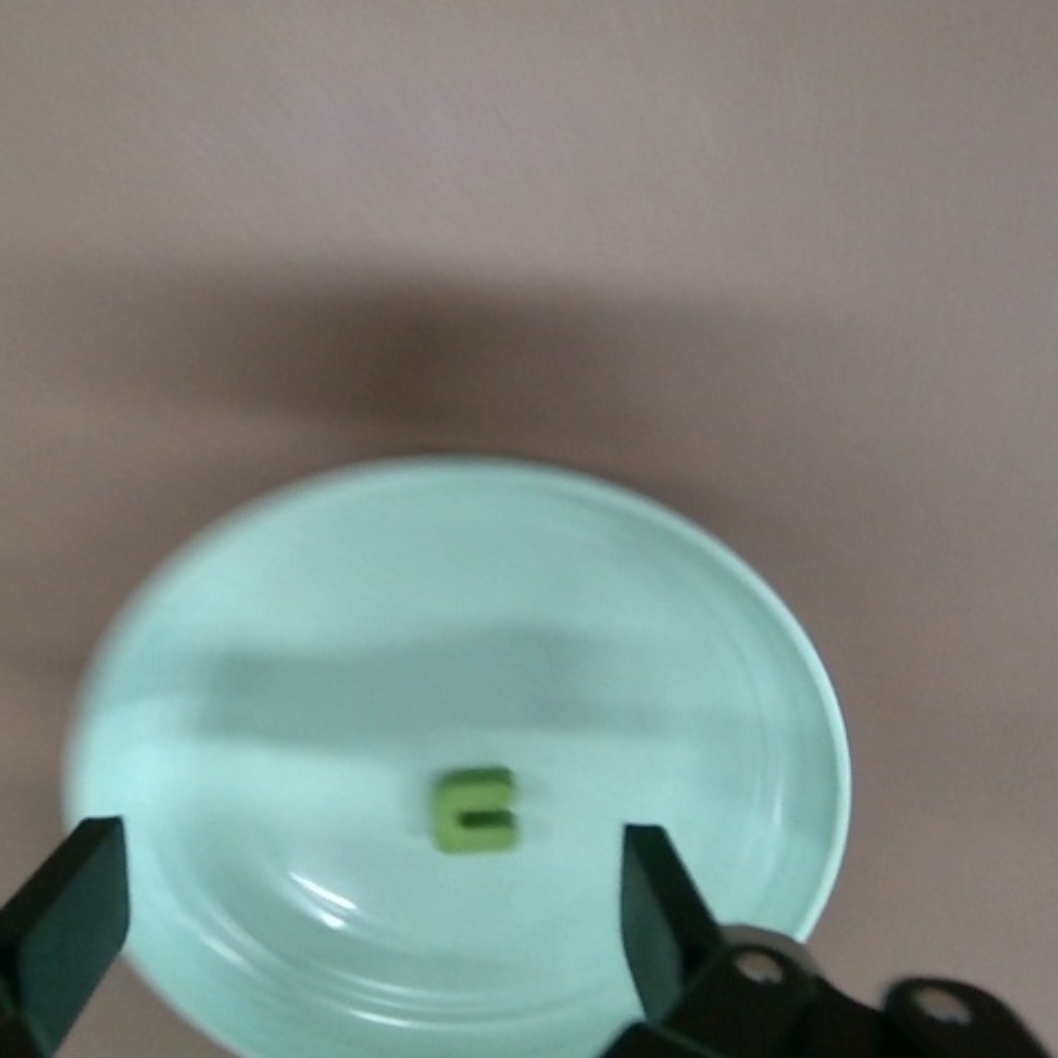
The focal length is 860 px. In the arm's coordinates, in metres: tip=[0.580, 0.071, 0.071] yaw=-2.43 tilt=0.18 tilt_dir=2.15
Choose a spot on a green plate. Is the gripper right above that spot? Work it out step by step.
Green plate: at (404, 640)
Where the gripper would land: (399, 683)
Gap right in the picture ≈ 0.002 m
Gap up in the picture ≈ 0.013 m
Picture right, in the arm's axes = (cos(yaw), sin(yaw)) = (cos(-2.43), sin(-2.43)) = (-0.757, -0.653)
Picture up, in the arm's axes = (-sin(yaw), cos(yaw)) = (0.653, -0.757)
Move = gap right × picture right + gap up × picture up = 0.002 × (-0.757, -0.653) + 0.013 × (0.653, -0.757) = (0.007, -0.011) m
Goal = tip + move = (0.580, 0.071) + (0.007, -0.011) = (0.587, 0.060) m
Distance to move = √(0.007² + (-0.011)²) = 0.013 m
Lined up (within 0.02 m)? 0.013 < 0.02, so yes
